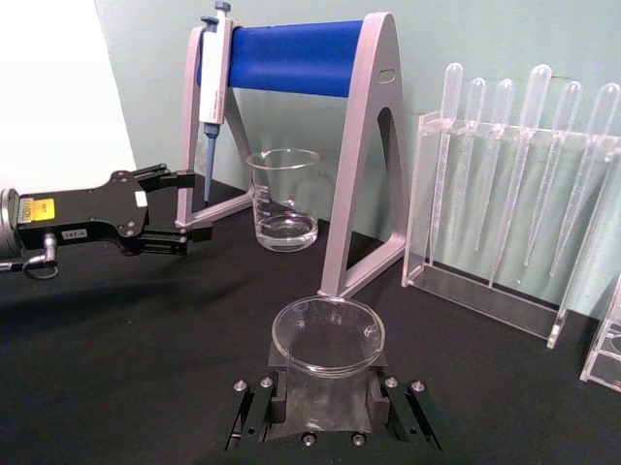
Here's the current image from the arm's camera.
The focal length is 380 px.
As the crow flies, the erlenmeyer flask at pixel [327, 339] to the point at [347, 221] is 21.1 cm.
Relative to the erlenmeyer flask at pixel [327, 339], the point at [347, 221] is further back by 20.1 cm.
The camera's distance to the point at [178, 258] is greater than its distance to the point at [497, 419] by 21.6 cm.
The depth of the point at [104, 163] is 96.9 cm.
In the comparison between the point at [195, 394] and the point at [323, 18], the closer to the camera is the point at [195, 394].
The point at [21, 340] and the point at [323, 18] sit about 48.0 cm from each other.
The point at [21, 340] is at a depth of 36.3 cm.
